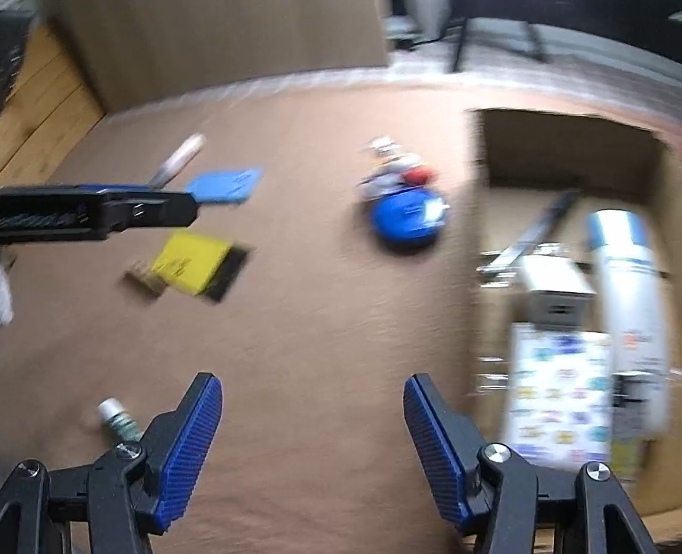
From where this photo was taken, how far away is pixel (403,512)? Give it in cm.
That's 16 cm.
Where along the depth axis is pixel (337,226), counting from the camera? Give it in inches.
Close to 11 in.
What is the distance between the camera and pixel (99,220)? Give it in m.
Looks like 0.12 m.
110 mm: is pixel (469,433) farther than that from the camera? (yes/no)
No.
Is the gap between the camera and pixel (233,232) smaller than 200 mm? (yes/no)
No.
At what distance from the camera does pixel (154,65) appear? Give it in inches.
Estimated at 19 in.
